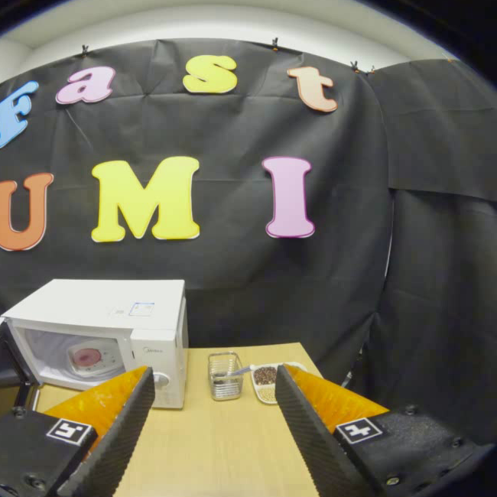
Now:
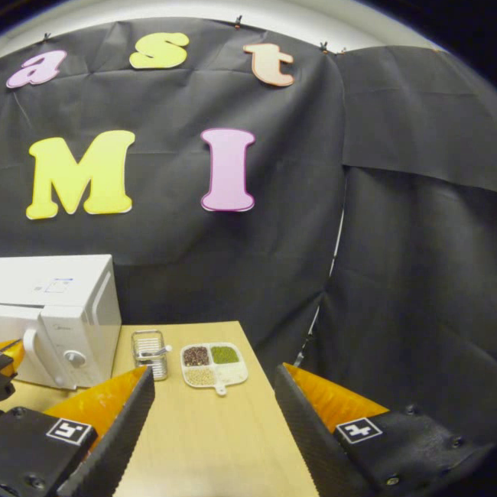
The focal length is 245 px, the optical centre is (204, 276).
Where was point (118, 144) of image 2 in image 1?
[183, 171]
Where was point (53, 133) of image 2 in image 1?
[115, 156]
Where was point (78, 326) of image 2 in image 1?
[170, 348]
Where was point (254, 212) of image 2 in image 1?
[314, 237]
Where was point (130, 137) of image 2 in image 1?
[194, 163]
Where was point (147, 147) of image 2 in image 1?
[211, 174]
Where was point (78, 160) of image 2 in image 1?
[144, 185]
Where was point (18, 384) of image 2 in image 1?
hidden
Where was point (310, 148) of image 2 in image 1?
[359, 173]
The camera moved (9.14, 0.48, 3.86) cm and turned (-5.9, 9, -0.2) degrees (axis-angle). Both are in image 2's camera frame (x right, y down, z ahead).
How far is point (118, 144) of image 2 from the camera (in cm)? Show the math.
Same point in image 1: (183, 171)
Lens distortion: too large to triangulate
Depth ~ 62.1 cm
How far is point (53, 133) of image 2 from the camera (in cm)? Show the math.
Same point in image 1: (115, 156)
Lens distortion: too large to triangulate
Depth ~ 53.4 cm
